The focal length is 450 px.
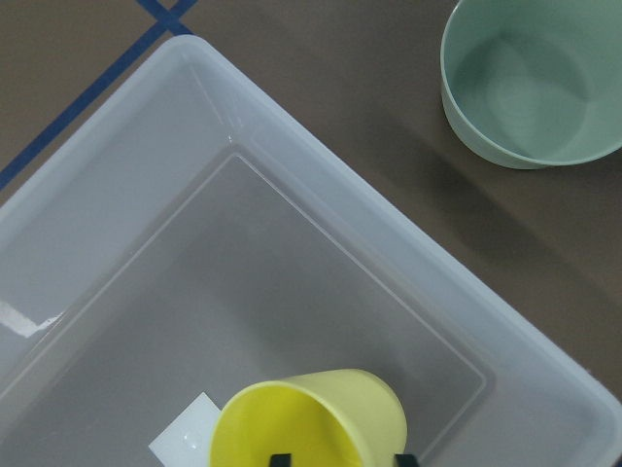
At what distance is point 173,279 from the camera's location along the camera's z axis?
28.2 centimetres

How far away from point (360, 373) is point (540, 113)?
19.8 cm

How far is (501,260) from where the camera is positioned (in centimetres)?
27.5

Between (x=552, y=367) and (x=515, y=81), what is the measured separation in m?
0.190

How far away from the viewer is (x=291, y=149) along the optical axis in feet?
0.734

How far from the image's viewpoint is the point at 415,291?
27.0cm

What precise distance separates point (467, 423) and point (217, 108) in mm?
229

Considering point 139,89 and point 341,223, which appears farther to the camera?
point 341,223

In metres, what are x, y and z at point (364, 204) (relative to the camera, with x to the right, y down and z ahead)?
(0.024, -0.014, 0.205)

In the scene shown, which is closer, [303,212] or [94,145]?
[94,145]

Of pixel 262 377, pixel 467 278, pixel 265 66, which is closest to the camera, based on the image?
pixel 467 278

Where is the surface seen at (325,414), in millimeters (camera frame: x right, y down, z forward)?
(7, 94, 239)

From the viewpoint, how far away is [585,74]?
0.941ft

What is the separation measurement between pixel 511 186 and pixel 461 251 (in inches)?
2.07

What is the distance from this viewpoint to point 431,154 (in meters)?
0.288

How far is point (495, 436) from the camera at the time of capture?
0.244 m

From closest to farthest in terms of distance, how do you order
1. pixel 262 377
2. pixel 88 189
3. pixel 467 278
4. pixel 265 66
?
pixel 467 278 < pixel 88 189 < pixel 262 377 < pixel 265 66

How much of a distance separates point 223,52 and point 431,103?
5.67 inches

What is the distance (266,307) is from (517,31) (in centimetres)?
24.2

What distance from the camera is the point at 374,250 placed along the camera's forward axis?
271 millimetres

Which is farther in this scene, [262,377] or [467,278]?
[262,377]

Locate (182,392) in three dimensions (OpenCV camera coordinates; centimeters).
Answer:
(-7.7, 9.4, 27.1)

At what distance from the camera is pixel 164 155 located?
25.4cm
